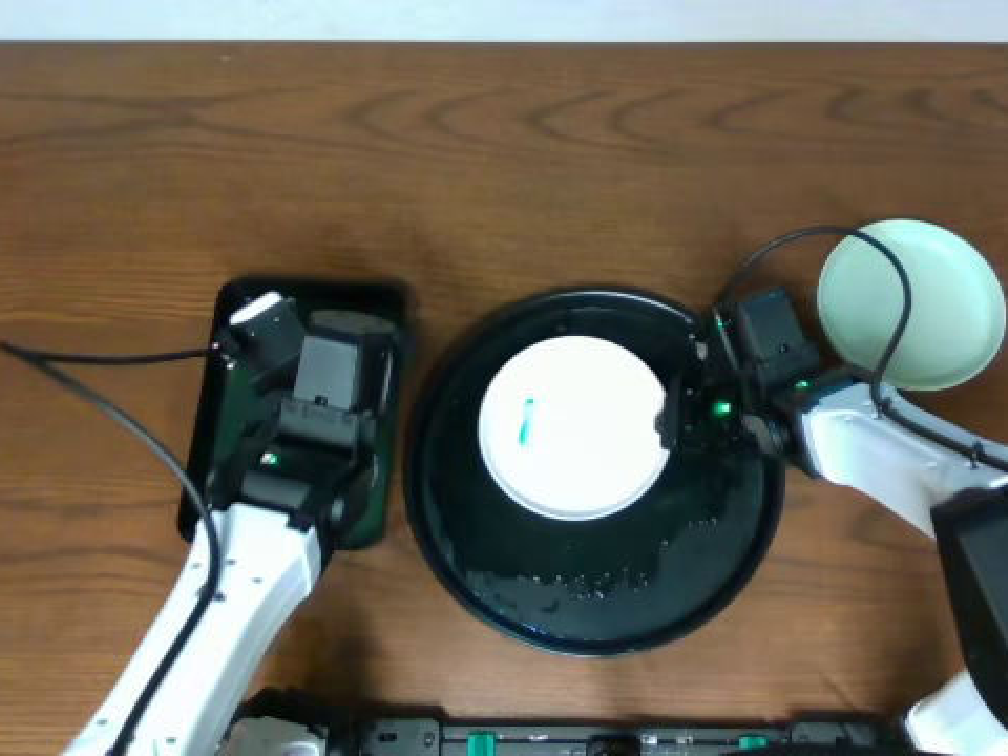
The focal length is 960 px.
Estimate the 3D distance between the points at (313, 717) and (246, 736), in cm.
5.5
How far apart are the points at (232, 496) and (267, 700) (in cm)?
22.9
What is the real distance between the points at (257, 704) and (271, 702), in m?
0.012
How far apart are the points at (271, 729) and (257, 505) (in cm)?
21.2
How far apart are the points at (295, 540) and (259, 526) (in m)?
0.023
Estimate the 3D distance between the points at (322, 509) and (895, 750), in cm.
45.8
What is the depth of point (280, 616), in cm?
54.2
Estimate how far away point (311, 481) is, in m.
0.564
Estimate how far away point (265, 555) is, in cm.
52.6
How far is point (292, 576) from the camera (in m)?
0.539
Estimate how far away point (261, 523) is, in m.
0.540
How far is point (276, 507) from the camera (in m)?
0.549
